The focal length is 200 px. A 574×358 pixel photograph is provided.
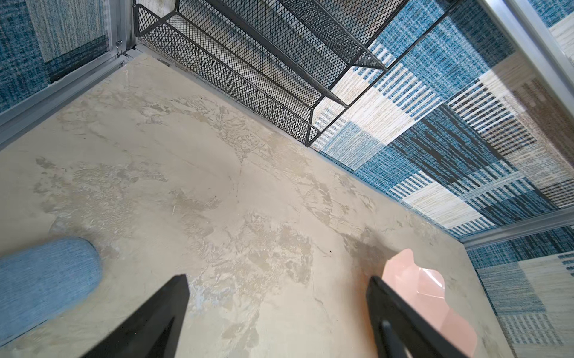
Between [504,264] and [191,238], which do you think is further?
[504,264]

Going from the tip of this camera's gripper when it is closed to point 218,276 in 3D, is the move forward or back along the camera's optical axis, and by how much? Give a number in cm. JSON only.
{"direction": "forward", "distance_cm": 17.4}

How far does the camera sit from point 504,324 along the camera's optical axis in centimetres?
62.1

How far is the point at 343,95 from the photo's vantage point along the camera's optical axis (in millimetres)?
461

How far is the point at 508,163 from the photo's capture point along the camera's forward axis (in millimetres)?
524

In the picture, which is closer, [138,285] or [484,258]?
[138,285]

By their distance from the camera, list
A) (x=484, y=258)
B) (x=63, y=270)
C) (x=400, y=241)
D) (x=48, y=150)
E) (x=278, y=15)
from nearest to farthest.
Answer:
1. (x=63, y=270)
2. (x=48, y=150)
3. (x=278, y=15)
4. (x=400, y=241)
5. (x=484, y=258)

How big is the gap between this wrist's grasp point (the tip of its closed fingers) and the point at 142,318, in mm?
52

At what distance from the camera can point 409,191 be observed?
641 mm

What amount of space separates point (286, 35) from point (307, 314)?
1.497 feet

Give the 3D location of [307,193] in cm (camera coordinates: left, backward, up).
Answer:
(-6.7, -43.9, -4.1)

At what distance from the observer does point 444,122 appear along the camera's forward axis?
472 mm

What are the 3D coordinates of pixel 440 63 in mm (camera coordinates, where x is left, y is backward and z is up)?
(-321, -391, 200)

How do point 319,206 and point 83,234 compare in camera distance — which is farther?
point 319,206

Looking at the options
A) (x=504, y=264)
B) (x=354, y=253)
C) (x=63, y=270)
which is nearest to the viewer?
(x=63, y=270)

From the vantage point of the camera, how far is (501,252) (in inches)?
27.07

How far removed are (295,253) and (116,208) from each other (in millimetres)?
265

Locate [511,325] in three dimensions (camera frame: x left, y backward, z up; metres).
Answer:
(-0.711, -0.607, -0.430)

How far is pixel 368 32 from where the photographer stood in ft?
1.222

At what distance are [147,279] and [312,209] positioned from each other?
29.9 centimetres

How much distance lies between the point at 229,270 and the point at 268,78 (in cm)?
35.4

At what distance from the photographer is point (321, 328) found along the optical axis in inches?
12.00

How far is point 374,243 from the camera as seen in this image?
0.471 m

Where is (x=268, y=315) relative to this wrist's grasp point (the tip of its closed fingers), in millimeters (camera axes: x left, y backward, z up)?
(10, -182, -133)

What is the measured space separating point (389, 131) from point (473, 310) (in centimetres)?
51.5

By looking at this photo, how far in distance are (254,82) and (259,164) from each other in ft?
0.548

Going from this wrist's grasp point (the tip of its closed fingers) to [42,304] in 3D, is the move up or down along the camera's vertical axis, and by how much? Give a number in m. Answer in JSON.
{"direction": "down", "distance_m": 0.050}
